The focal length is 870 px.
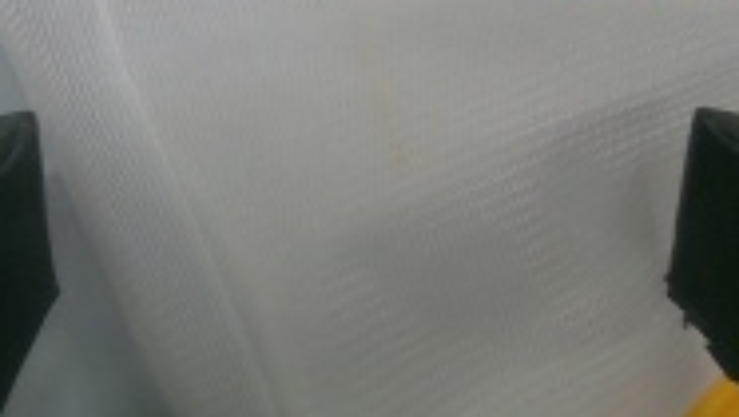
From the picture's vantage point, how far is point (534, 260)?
115 millimetres

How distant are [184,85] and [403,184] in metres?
0.030

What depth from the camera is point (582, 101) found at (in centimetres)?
12.8

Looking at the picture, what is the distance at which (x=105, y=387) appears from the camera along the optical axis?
0.094 m

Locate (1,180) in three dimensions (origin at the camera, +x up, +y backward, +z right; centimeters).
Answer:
(0.2, -7.7, -3.4)

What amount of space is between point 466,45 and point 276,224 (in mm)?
44

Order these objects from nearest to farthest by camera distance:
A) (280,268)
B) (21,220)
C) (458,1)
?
1. (21,220)
2. (280,268)
3. (458,1)

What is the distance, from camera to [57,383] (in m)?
0.098

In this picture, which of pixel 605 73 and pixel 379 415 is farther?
pixel 605 73

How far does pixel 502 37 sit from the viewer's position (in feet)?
0.429

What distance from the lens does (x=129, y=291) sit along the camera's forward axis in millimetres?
94

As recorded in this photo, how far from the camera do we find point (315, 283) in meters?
0.102

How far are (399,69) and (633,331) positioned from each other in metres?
0.047

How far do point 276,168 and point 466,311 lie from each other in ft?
0.095

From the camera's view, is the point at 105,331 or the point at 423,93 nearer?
the point at 105,331

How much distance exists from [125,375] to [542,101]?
6.9 cm

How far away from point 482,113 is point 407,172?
0.017 metres

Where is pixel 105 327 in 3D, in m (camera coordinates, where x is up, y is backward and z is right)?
(-0.013, -0.093, -0.029)

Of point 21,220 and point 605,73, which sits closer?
point 21,220

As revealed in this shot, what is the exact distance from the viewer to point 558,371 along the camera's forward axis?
114mm

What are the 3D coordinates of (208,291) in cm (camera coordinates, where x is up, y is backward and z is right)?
(-0.9, -9.7, -1.8)

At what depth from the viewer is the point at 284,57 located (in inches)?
4.30

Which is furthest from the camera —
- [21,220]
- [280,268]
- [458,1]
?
[458,1]
